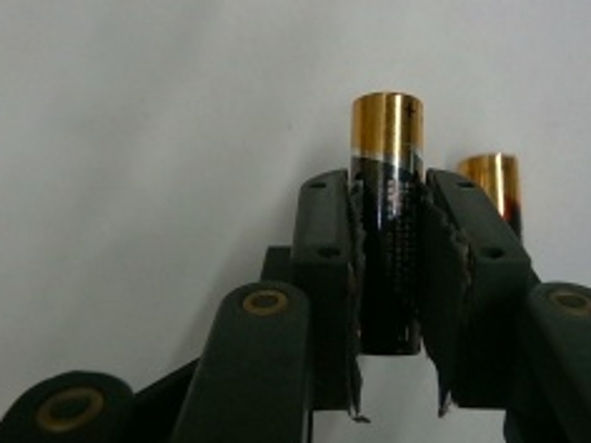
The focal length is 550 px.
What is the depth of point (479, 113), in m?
0.14
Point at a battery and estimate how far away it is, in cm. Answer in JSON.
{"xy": [389, 111], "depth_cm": 9.4}
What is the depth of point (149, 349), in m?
0.12
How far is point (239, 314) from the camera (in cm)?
6.8
